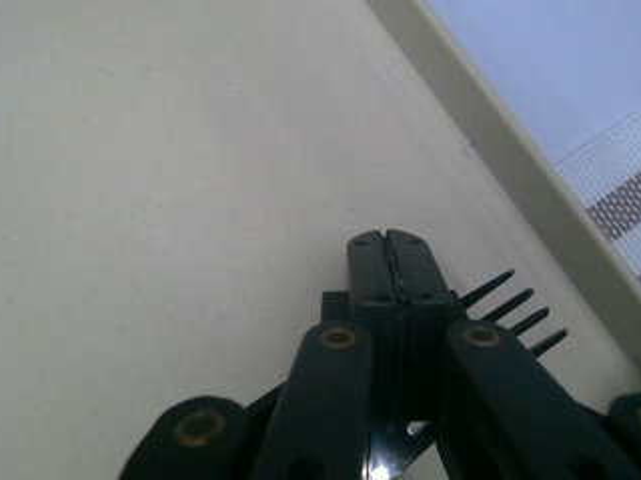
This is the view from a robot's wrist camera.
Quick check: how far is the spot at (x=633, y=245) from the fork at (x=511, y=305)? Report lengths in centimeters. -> Around 4.0 cm.
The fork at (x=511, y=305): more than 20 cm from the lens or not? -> nope
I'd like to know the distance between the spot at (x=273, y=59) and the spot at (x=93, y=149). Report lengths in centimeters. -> roughly 5.7 cm
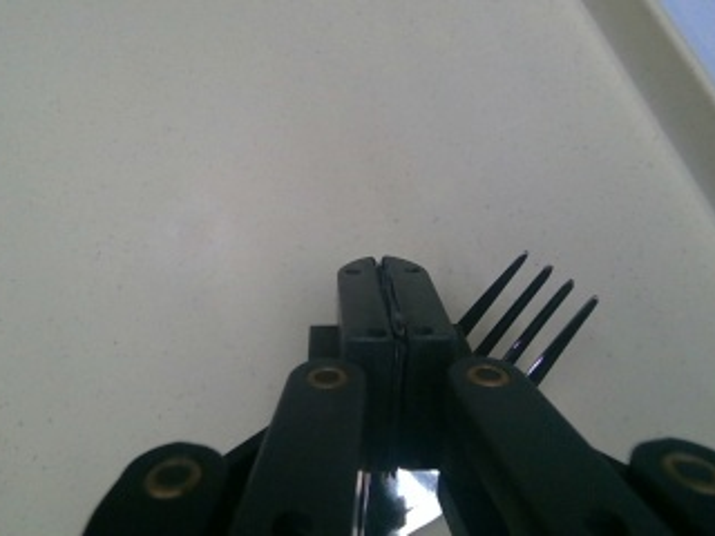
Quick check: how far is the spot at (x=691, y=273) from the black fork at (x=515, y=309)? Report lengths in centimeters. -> Around 4.5 cm.
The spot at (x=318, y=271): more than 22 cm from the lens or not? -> nope
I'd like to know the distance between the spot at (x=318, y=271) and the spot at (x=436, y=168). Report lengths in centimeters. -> roughly 4.3 cm
